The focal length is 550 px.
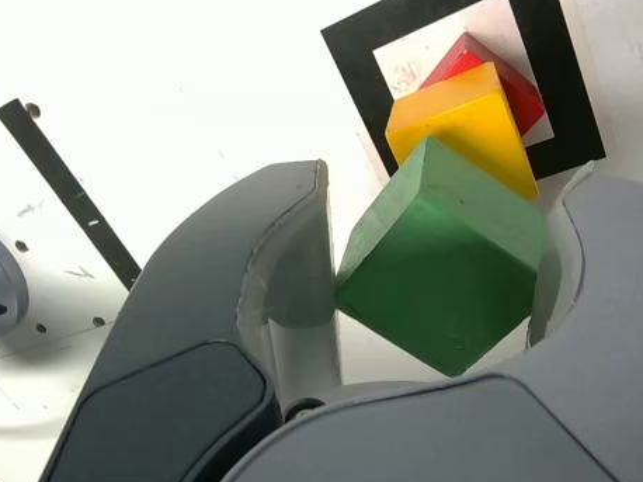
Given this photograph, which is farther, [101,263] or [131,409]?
[101,263]

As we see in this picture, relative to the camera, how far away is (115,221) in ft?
1.076

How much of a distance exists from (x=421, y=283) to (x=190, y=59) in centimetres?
19.3

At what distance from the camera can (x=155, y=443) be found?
0.065 metres

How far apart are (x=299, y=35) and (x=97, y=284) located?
0.701 feet

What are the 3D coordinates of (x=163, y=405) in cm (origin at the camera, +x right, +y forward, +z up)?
(-1.9, 6.9, -2.0)

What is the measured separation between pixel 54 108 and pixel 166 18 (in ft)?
0.291

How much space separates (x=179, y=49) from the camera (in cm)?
26.4

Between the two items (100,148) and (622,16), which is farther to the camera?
(100,148)

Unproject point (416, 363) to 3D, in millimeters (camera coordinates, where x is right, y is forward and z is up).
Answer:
(57, 332, -73)

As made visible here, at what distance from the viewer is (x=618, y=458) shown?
53 mm

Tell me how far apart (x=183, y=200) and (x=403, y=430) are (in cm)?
27.0

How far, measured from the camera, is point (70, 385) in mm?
420

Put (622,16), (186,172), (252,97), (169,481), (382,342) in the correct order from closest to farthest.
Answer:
(169,481)
(622,16)
(252,97)
(186,172)
(382,342)

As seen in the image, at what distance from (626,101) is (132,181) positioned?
25.4 centimetres

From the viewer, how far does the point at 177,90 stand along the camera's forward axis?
0.276 meters

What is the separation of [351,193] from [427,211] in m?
0.168

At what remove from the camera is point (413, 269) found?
0.124m

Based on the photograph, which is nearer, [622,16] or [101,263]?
[622,16]

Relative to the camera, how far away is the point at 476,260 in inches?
4.70

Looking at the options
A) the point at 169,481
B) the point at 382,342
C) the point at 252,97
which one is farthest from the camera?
the point at 382,342

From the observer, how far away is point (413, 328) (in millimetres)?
130

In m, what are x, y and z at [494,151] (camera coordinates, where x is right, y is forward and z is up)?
(0.055, 0.172, 0.028)
